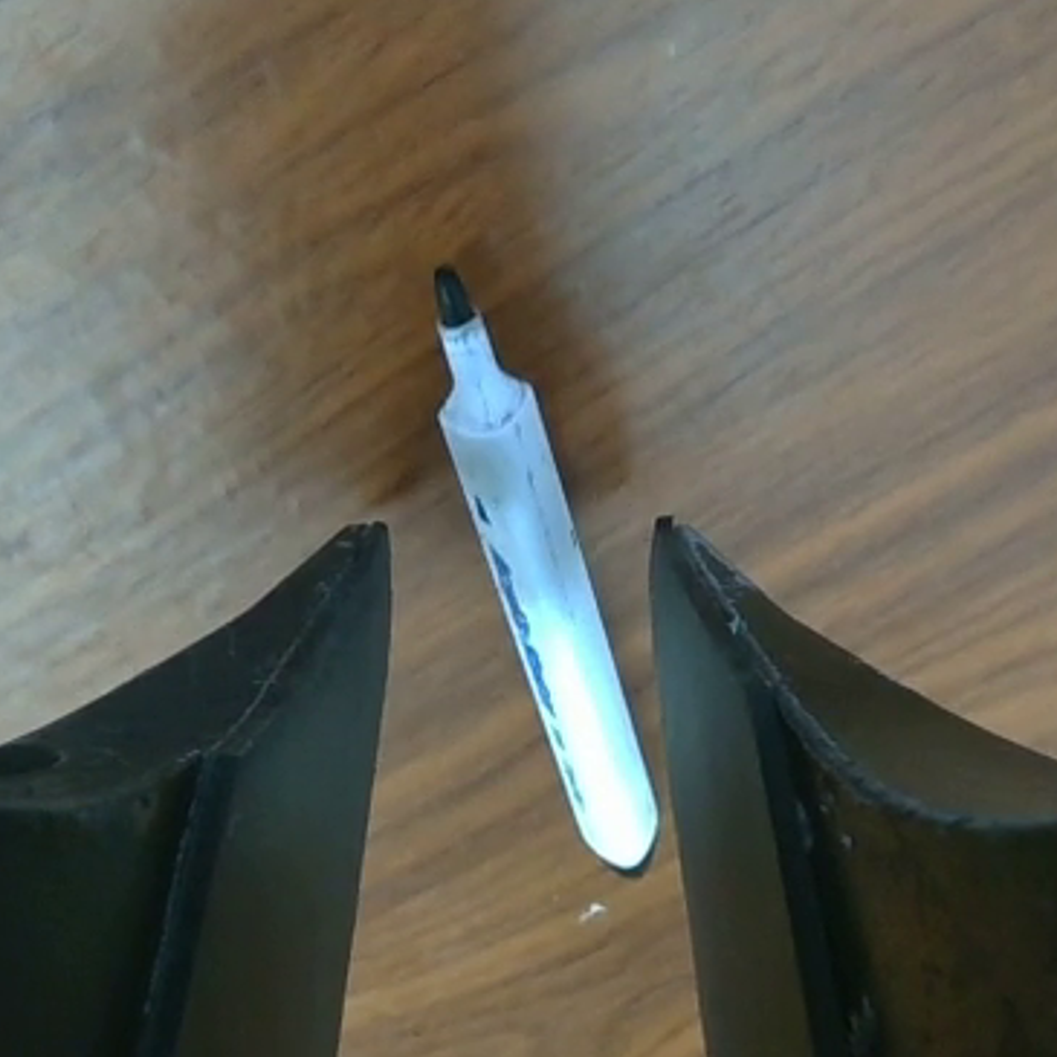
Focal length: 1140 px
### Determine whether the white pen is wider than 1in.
no

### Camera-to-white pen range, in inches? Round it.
approx. 6in

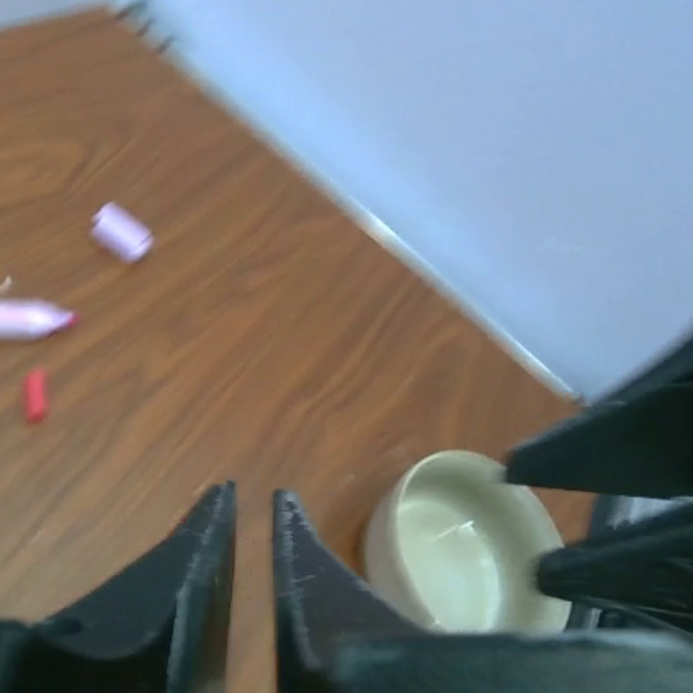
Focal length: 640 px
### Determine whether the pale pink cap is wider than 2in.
no

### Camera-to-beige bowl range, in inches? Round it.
approx. 19in

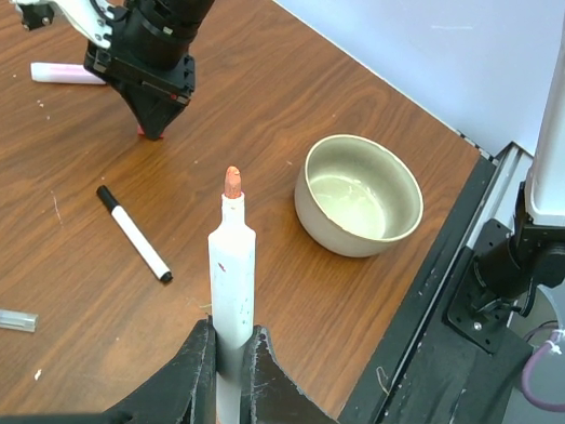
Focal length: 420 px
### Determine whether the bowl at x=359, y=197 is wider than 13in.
no

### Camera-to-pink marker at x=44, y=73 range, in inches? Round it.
approx. 19in

